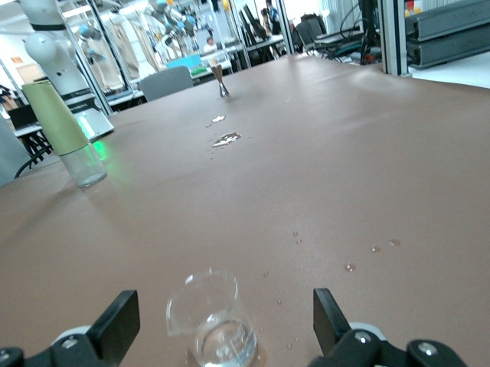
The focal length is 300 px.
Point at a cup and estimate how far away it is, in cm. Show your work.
Position in the image: (207, 313)
Edges: (178, 335), (244, 312)
Size in the image = sqrt((244 - 178)^2 + (335 - 312)^2) = 70 px
Actual size: about 5.8 cm
Distance = focal length * actual size / size in the image = 300 * 5.8 / 70 = 24.9 cm
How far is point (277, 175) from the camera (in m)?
0.449
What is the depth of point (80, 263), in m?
0.392
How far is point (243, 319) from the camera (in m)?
0.242
